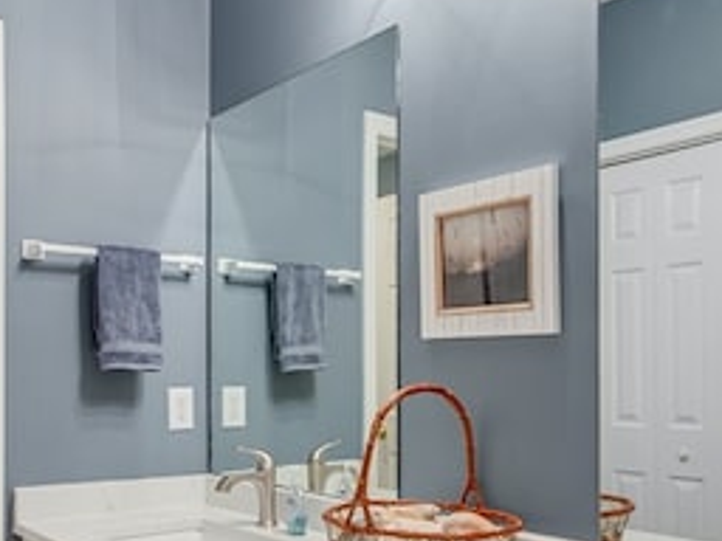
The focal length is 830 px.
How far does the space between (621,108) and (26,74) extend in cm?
157

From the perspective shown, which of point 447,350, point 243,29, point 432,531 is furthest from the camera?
point 243,29

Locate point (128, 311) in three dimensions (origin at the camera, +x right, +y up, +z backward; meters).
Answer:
(-0.63, -0.12, -2.26)

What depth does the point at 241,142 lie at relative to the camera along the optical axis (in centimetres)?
245

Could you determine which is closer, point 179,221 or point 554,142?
point 554,142

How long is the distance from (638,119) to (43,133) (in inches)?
61.6

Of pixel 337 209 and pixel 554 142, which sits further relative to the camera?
pixel 337 209

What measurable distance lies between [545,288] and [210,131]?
1417mm

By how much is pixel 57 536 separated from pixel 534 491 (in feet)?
3.73

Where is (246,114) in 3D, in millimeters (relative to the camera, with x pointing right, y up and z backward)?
(-322, 425, -2432)

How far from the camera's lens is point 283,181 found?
228cm

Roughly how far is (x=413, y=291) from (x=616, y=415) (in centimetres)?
55

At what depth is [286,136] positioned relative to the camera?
7.42 feet

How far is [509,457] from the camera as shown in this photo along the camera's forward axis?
1.52m

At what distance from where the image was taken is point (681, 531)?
1247mm

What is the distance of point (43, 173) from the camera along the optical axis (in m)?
2.25

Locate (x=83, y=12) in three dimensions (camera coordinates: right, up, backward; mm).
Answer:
(-755, 682, -2385)

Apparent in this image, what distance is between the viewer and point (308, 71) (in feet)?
7.16

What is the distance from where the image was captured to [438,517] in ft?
4.69

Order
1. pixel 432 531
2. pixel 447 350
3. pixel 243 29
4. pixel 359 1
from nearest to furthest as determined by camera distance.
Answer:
pixel 432 531 → pixel 447 350 → pixel 359 1 → pixel 243 29

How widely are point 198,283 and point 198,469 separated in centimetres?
55

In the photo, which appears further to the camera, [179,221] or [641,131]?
[179,221]

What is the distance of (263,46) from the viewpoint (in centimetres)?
236
